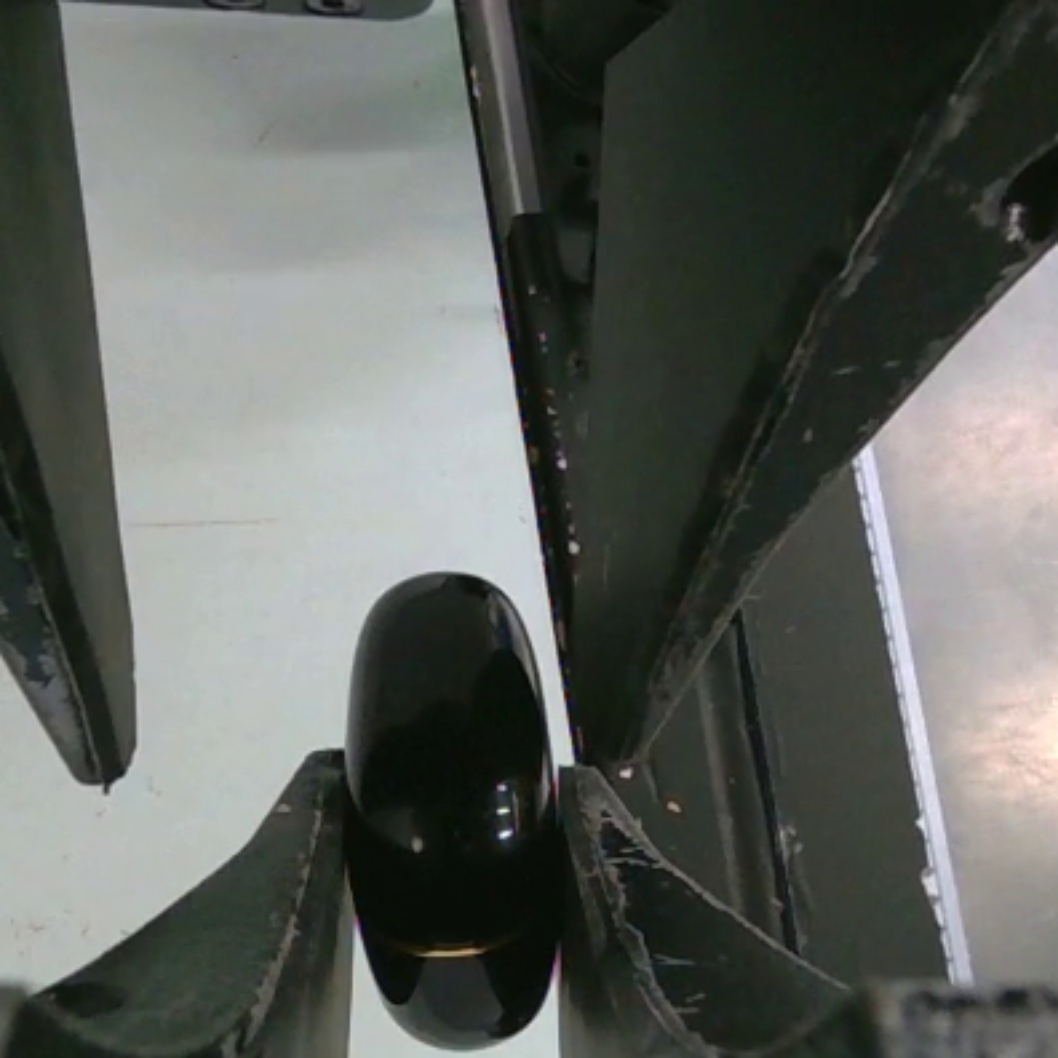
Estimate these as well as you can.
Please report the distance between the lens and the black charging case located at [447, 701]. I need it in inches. approximately 5 in
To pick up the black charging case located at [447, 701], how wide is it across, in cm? approximately 2 cm
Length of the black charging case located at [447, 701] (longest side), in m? approximately 0.05 m
